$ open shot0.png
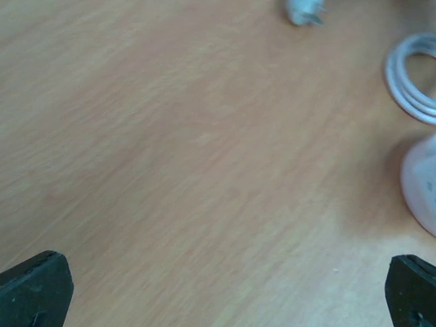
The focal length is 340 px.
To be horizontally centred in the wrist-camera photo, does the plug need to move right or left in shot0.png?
left
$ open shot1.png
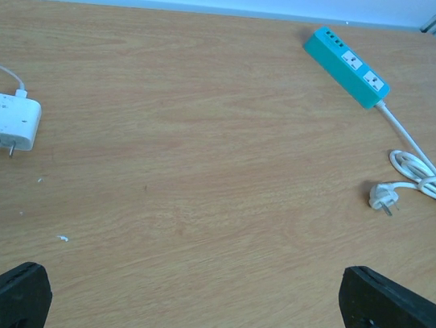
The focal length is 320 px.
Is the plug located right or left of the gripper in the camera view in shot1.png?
left
